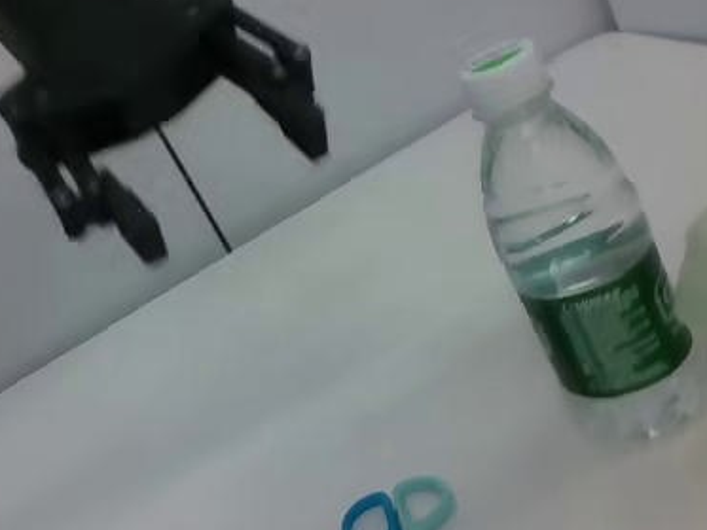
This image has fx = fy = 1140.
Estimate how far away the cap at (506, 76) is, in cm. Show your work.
Physical size ≈ 2.9 cm
Opposite edges: (468, 94), (540, 60)
Apparent size = √((540 - 468)² + (94 - 60)²) = 80 px
Distance from the camera = focal length · physical size / apparent size = 1140 · 2.9 / 80 = 41.3 cm
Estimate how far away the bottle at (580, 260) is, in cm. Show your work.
Physical size ≈ 17.9 cm
Opposite edges: (499, 45), (649, 440)
Apparent size = √((649 - 499)² + (440 - 45)²) = 423 px
Distance from the camera = focal length · physical size / apparent size = 1140 · 17.9 / 423 = 48.2 cm
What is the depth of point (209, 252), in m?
0.916
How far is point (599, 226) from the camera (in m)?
0.450
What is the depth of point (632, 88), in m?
0.806
